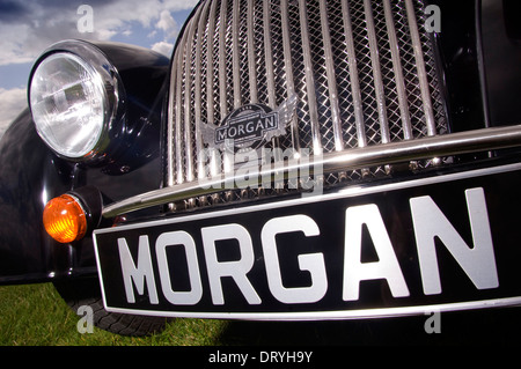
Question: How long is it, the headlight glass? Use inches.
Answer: The span of the headlight glass along its longest direction is 7 in.

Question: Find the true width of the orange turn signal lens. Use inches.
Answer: Width-wise, the orange turn signal lens comes in at 3 in.

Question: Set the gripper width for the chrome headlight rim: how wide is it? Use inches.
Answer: The chrome headlight rim is roughly 8 in across.

